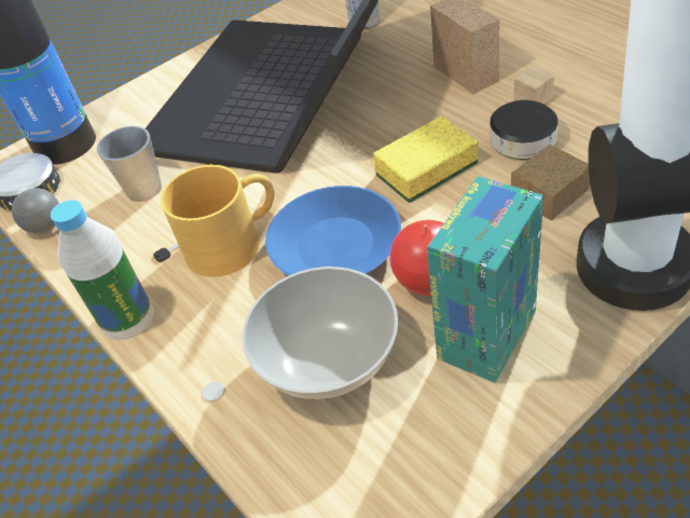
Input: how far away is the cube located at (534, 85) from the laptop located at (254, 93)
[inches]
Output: 15.6 inches
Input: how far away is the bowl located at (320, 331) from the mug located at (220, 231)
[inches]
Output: 6.2 inches
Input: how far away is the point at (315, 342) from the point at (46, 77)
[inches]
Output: 20.3 inches
